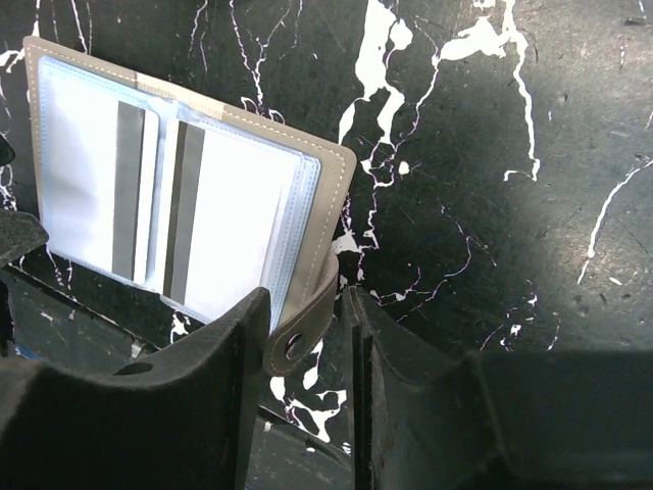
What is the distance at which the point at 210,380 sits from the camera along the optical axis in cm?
6.6

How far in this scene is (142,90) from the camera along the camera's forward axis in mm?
165

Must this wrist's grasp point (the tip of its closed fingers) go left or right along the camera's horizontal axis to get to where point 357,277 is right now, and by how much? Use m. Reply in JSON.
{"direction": "right", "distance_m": 0.021}

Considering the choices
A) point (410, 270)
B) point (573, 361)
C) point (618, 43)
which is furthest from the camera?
point (410, 270)

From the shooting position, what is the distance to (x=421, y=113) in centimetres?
13.6

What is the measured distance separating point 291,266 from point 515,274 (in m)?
0.086

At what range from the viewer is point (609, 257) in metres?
0.129

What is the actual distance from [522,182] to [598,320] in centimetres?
5.5

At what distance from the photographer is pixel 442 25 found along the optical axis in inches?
4.92

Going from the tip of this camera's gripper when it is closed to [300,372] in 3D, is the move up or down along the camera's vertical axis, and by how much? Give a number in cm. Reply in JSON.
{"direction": "down", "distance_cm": 4.3}

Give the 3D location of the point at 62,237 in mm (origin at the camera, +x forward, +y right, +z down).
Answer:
(199, -133, -6)

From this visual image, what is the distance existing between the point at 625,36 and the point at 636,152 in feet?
0.106

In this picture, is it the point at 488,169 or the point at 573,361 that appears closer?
the point at 573,361

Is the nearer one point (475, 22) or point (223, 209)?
point (475, 22)

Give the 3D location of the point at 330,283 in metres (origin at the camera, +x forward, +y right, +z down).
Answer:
(0.152, 0.001, 0.013)

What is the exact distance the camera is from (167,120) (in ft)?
0.531

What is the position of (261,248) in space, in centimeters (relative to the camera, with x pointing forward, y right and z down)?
(16.5, -2.7, 0.0)

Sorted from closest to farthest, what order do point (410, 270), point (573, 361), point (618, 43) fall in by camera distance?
1. point (573, 361)
2. point (618, 43)
3. point (410, 270)

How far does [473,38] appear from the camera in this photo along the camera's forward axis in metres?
0.123

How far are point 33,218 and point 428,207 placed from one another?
0.145 meters

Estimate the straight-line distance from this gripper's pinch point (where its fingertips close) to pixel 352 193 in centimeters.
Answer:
4.2

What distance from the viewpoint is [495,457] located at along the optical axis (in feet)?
0.101

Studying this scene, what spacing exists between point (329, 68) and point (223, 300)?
107 millimetres

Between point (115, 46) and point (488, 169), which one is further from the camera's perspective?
point (115, 46)

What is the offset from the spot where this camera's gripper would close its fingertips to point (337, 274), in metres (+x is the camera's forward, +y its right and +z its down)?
(0.008, 0.012, -0.007)

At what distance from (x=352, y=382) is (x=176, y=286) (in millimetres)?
119

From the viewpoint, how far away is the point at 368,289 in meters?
0.166
